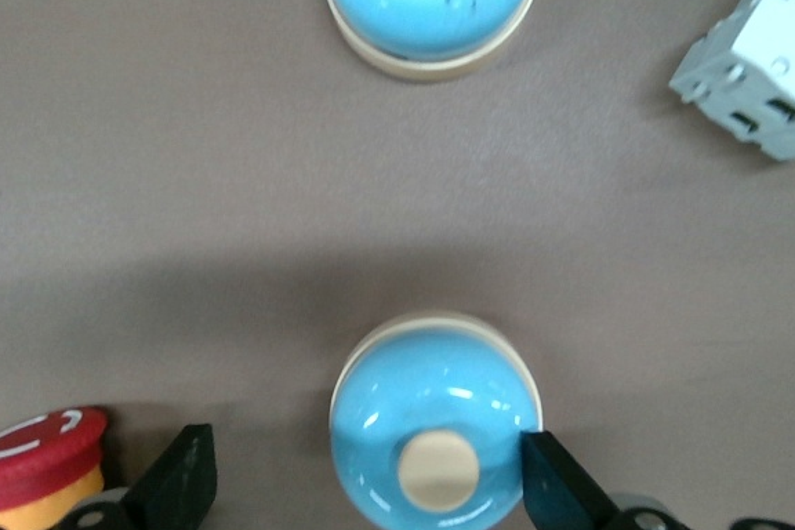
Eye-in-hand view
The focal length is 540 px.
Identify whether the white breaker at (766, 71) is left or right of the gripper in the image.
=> Right
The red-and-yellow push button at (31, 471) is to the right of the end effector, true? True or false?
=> False
